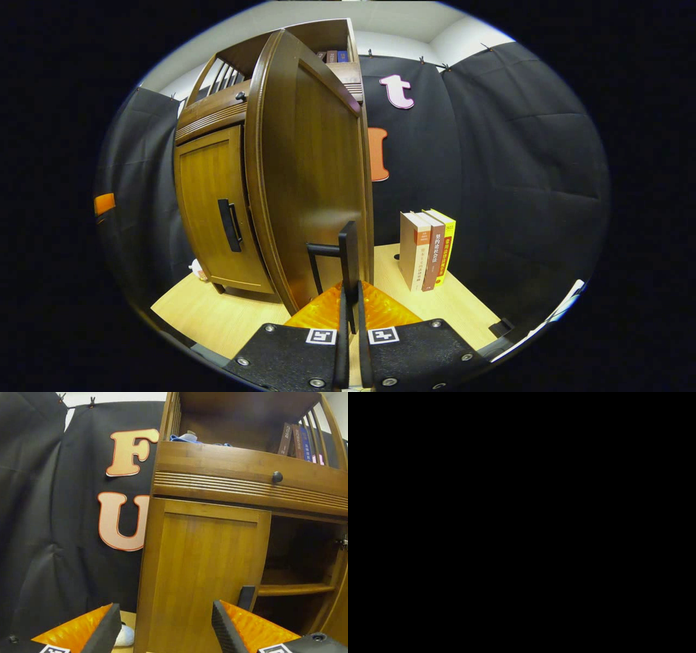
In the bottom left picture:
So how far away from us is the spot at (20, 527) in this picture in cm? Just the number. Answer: 71.9
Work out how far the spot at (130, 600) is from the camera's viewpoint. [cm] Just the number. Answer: 101.3
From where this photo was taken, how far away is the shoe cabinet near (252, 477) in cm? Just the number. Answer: 42.2
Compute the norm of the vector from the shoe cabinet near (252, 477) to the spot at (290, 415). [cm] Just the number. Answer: 65.6
